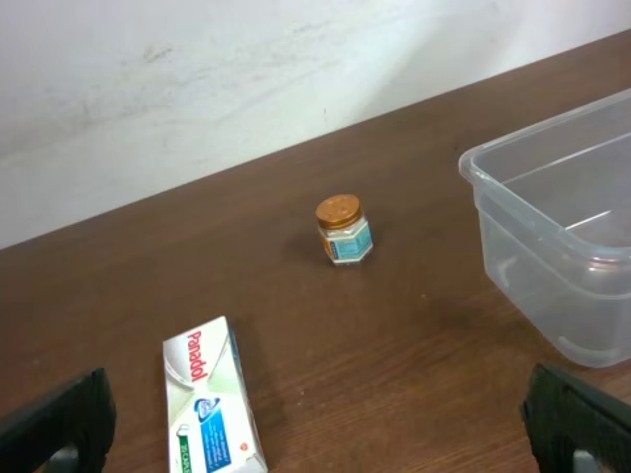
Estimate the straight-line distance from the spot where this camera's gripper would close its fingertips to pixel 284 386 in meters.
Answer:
0.213

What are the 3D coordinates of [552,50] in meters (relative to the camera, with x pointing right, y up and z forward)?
(0.363, 0.285, 0.641)

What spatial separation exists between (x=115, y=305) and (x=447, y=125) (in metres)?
0.442

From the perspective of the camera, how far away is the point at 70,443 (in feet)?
0.261

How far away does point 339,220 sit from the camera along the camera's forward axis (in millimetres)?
359

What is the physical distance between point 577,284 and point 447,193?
0.215m

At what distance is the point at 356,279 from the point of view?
0.363 m

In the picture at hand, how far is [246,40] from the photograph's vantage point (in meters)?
0.543

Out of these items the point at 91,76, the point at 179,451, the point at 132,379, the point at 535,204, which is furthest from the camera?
the point at 91,76

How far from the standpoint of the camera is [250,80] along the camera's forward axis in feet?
1.867

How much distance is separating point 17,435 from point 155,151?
0.571m

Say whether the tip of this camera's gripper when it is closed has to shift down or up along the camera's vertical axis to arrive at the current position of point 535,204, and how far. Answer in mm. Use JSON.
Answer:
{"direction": "up", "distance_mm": 58}

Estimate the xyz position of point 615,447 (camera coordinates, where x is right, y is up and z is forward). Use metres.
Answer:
(0.048, -0.034, 0.066)

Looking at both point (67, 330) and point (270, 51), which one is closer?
point (67, 330)

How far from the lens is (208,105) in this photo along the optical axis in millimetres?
575

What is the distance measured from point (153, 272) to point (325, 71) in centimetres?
34.8

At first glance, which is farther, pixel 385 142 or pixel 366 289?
pixel 385 142

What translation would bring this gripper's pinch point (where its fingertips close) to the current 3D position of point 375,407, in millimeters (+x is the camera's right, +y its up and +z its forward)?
(36, -73, 169)

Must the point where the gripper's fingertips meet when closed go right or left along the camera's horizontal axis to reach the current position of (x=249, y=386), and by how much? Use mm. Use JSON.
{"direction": "left", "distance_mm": 48}

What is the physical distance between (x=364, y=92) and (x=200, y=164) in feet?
0.844

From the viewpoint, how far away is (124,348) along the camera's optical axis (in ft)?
1.218

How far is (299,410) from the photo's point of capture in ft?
0.913

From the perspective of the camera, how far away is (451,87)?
0.637 metres

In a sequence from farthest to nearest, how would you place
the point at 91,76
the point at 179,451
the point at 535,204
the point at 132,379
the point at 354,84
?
the point at 354,84
the point at 91,76
the point at 132,379
the point at 535,204
the point at 179,451

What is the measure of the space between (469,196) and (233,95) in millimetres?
341

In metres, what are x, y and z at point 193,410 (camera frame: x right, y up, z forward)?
(-0.075, -0.108, 0.265)
